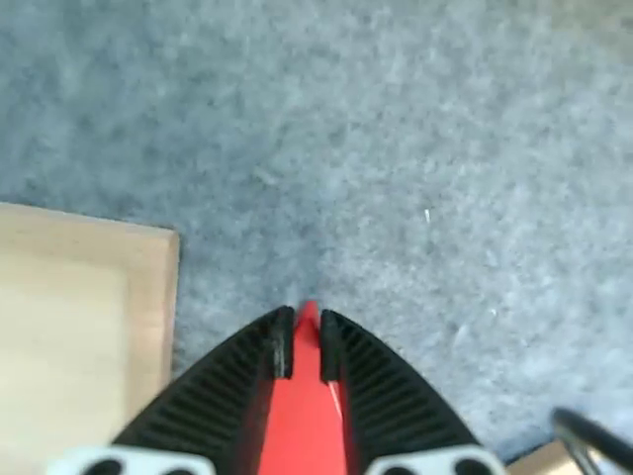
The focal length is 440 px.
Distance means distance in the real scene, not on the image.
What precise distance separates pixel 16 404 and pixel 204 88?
4.52 inches

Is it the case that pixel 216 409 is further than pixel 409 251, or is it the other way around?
pixel 409 251

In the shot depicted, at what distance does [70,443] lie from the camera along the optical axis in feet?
0.469

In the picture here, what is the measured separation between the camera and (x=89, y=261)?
12.7 centimetres

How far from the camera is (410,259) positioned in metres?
0.126

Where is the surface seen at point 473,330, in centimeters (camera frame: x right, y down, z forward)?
(4.2, 2.7, 13.1)

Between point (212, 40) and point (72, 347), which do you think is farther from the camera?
point (72, 347)

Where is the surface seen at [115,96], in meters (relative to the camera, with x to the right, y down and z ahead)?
(-0.055, -0.037, 0.117)

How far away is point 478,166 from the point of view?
0.118 m

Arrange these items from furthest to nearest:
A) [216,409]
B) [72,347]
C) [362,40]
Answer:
1. [72,347]
2. [362,40]
3. [216,409]

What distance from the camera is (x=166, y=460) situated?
0.073 metres

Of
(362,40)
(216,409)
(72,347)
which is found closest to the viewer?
(216,409)

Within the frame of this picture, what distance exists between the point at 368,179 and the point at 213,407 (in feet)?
0.222

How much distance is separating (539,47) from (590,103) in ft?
0.065

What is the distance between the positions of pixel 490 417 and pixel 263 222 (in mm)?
91

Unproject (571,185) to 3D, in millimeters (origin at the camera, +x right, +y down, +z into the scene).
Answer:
(64, -14, 119)

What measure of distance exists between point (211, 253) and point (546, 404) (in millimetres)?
110

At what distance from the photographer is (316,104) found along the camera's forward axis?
116 mm

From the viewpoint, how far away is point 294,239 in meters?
0.125

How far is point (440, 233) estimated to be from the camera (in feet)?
0.405

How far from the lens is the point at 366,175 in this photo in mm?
120

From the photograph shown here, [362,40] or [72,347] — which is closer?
[362,40]

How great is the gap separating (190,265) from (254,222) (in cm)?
2.3
